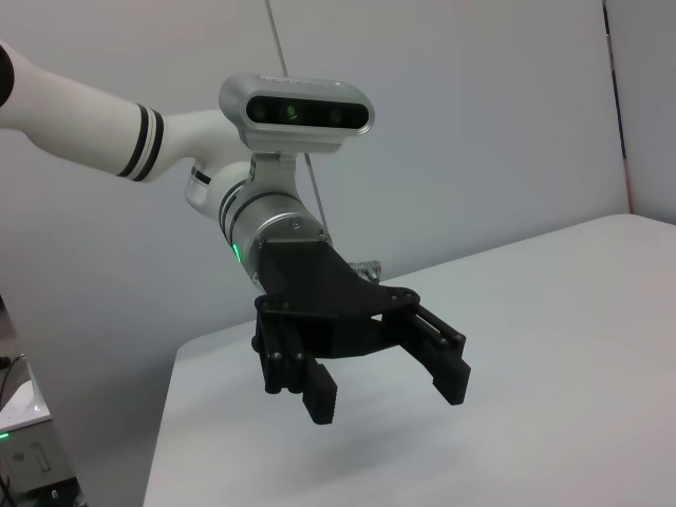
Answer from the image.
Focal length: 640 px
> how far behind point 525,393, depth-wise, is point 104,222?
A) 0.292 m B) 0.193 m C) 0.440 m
A)
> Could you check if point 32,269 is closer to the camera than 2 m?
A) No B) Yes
B)
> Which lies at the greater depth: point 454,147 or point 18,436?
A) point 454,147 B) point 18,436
B)
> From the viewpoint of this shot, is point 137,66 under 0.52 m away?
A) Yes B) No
B)
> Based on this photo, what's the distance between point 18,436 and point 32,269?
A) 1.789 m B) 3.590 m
A)
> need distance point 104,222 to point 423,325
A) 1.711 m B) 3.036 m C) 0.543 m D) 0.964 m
C)
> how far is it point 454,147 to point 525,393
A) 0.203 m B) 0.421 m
B)
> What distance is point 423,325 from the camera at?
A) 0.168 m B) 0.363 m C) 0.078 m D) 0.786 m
B)
